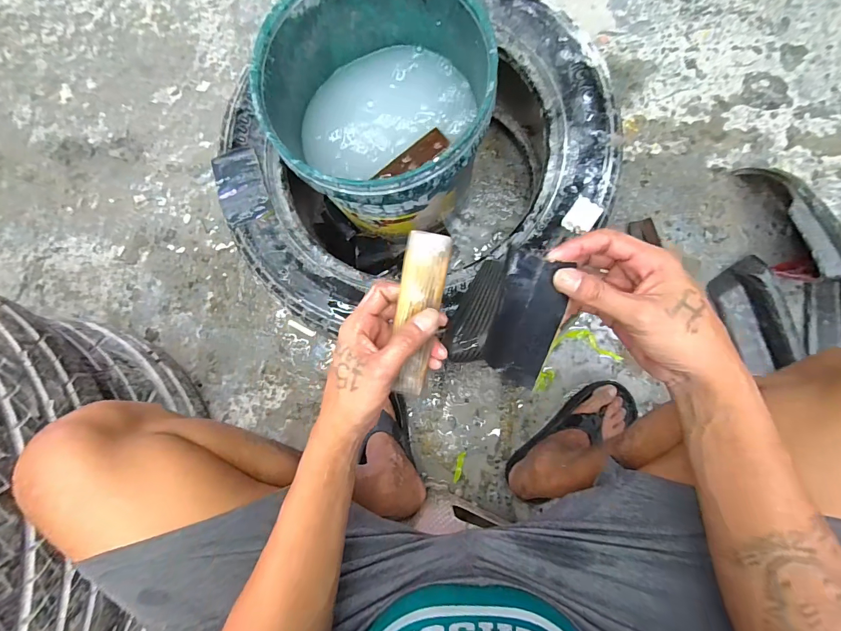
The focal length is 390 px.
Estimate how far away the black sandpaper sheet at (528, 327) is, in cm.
32.1
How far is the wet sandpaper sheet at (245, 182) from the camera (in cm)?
57.4
